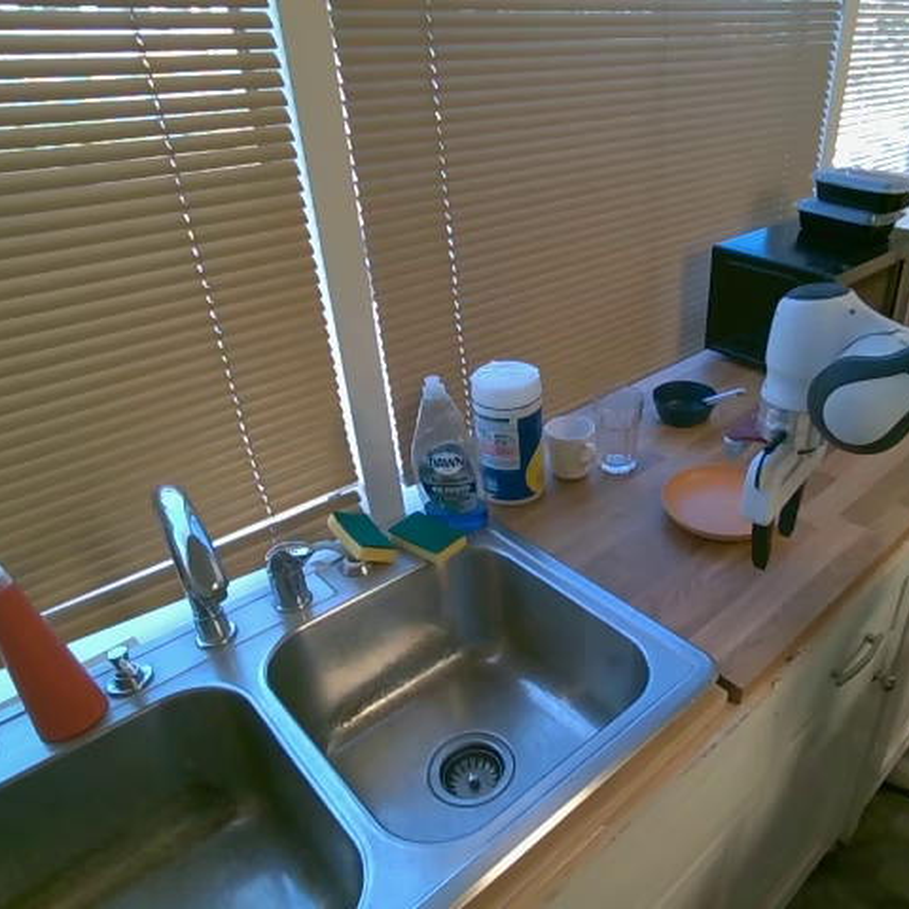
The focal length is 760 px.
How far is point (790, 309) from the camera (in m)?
0.81
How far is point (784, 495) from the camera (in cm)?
90.2
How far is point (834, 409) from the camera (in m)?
0.74
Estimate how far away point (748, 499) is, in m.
0.87
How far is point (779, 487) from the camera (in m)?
0.87
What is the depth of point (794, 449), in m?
0.88
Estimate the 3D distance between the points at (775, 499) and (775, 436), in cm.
7.2
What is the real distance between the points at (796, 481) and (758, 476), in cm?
10.5
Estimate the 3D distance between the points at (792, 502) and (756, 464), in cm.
18.9
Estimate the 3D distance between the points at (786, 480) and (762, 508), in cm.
5.5
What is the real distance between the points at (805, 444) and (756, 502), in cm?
8.9
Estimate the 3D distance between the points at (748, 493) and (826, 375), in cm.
17.6
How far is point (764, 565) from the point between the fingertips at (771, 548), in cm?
4.8
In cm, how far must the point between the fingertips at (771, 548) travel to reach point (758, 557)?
5.1
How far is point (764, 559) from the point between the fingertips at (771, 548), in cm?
5.2
